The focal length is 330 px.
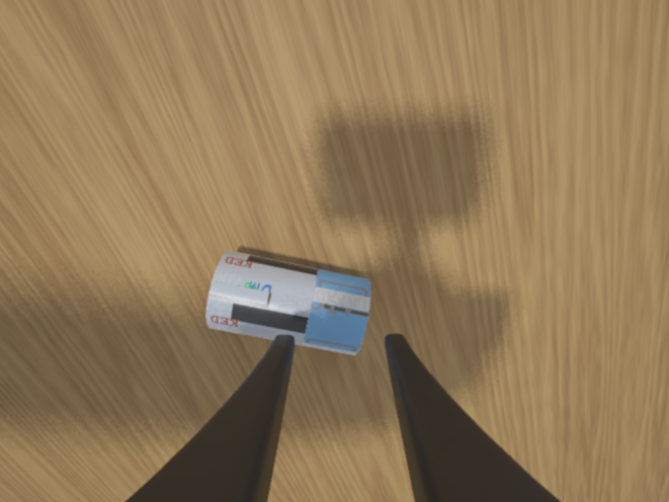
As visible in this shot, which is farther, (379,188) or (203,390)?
(203,390)

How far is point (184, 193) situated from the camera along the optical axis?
0.140 meters

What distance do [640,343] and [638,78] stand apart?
128mm

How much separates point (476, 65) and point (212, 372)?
18.7 centimetres

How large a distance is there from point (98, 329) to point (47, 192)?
2.74 inches

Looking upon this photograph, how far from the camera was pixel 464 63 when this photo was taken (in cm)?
12.0

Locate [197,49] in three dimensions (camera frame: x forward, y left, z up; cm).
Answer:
(12.0, 4.9, 7.2)

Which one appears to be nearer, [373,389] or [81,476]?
[373,389]

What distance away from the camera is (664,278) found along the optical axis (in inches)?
5.95

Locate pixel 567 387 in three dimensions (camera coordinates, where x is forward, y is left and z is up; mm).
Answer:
(177, -128, -75)

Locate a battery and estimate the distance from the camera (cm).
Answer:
(288, 303), 12.4 cm

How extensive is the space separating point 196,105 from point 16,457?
249 millimetres

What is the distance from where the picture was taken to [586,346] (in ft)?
0.546

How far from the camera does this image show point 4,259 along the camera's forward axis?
0.153 metres

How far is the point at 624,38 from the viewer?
11.6cm

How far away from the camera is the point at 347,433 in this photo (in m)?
0.193

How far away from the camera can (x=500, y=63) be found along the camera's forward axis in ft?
0.392

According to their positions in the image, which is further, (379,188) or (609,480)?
(609,480)
